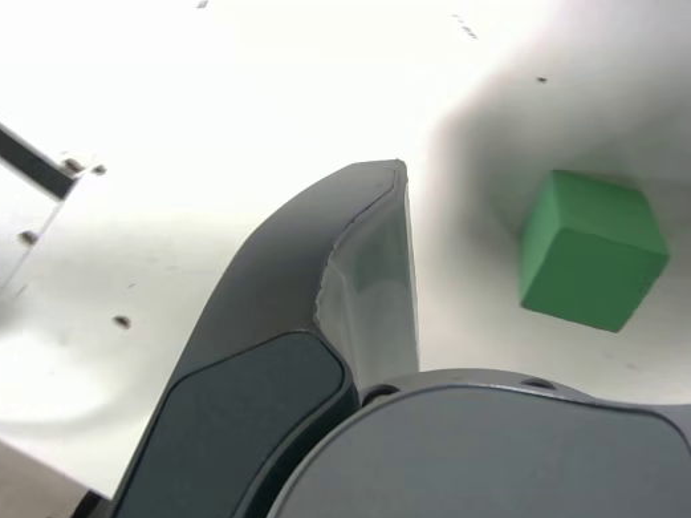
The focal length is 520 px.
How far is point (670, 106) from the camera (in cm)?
18.3
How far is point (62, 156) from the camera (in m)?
0.238
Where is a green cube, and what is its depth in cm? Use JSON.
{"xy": [594, 249], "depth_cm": 17.8}
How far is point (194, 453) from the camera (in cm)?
6.1
